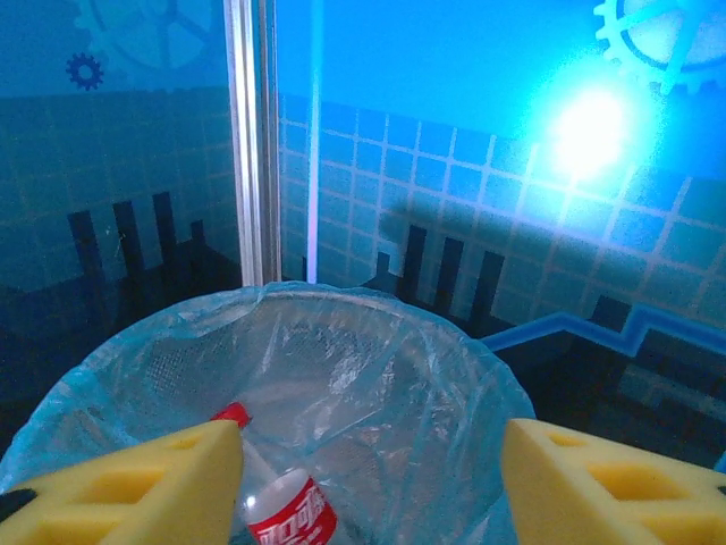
Q1. Looking at this photo, what's the depth of the spot at pixel x=459, y=134? Tell me briefly.
A1. 40.7 cm or so.

Q2. Is the spot at pixel x=693, y=409 less than 20 cm out from the lens? Write 1 for yes and 0 for no.
A2. 0

Q3. Distance of the spot at pixel x=305, y=276 from the lens? Answer in a sentence.
A3. That's 60.8 cm.

